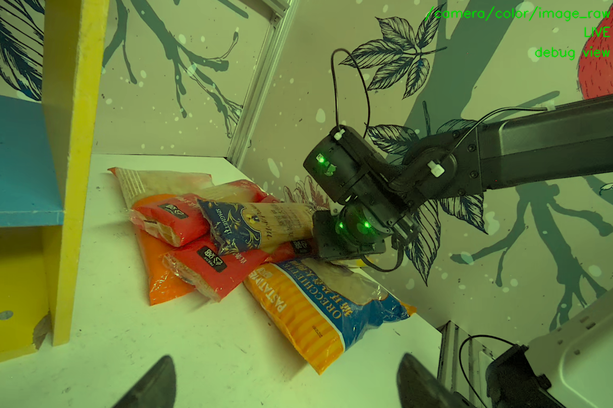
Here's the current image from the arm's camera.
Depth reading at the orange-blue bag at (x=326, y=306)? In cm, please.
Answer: I'd estimate 36.9 cm.
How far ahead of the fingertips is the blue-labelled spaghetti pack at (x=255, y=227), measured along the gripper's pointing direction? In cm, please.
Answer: It's 29.0 cm.
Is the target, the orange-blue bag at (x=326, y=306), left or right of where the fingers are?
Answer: Right.
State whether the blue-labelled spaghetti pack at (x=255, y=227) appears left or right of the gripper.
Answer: I'm going with left.
